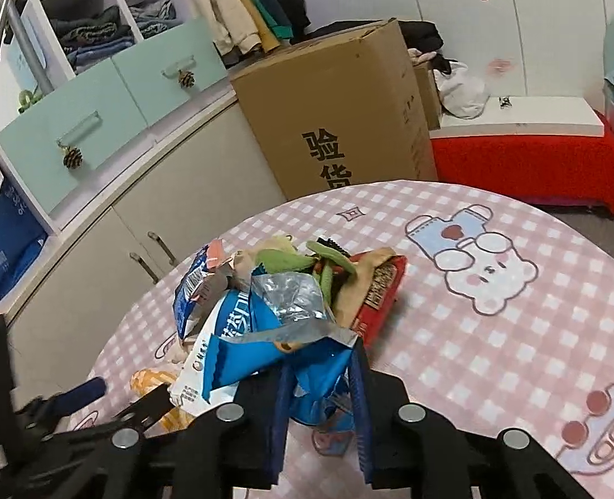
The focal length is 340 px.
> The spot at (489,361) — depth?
19.5 cm
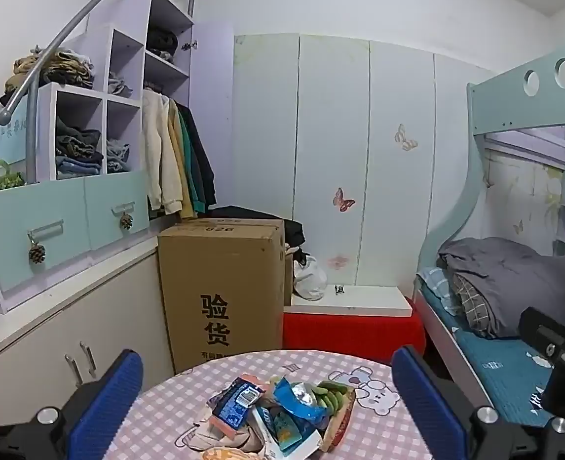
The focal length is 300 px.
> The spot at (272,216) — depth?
164.6 cm
